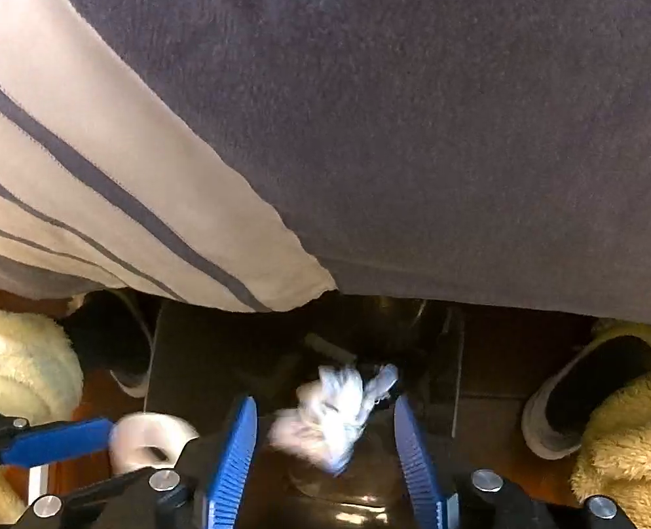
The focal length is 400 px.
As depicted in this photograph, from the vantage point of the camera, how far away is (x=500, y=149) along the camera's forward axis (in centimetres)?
7.6

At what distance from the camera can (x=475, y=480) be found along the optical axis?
0.235 ft

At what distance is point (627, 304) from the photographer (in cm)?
14.2

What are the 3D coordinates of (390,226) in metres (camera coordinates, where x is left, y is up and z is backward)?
(-0.019, 0.012, -0.121)

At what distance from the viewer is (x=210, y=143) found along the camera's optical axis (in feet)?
0.30

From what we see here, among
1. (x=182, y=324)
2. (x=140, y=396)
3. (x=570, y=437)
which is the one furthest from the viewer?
(x=140, y=396)

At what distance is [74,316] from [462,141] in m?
0.49

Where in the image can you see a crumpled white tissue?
(329,420)

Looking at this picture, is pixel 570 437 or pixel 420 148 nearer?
pixel 420 148

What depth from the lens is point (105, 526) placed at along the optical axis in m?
0.06

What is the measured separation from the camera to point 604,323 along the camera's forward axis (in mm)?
325

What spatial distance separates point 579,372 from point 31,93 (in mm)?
430

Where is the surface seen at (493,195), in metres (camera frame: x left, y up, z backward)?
(-0.041, 0.018, -0.093)

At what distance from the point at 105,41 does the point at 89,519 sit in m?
0.10

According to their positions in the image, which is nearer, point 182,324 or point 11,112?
point 11,112

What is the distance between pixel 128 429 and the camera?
160 mm

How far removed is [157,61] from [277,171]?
4.4 cm

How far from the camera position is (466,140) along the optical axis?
76 mm
